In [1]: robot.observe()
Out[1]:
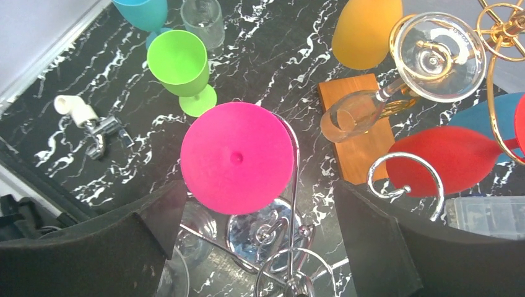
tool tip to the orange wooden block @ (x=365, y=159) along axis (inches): 9.2
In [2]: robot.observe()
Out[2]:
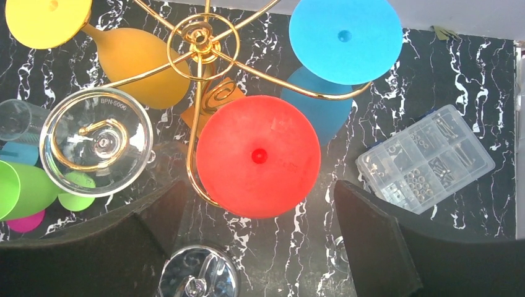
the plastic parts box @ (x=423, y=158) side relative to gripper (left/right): right
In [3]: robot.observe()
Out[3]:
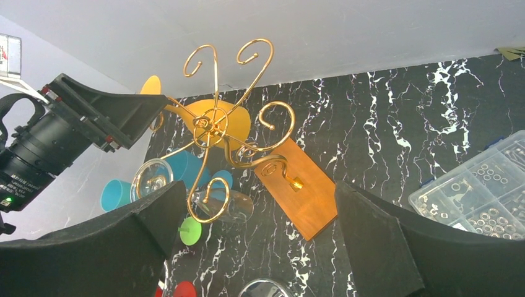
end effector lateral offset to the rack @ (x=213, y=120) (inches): left: 2.3
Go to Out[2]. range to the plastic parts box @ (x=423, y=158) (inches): 18.6
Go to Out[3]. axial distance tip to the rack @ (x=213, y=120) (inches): 6.7
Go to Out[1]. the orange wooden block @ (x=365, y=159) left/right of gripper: right
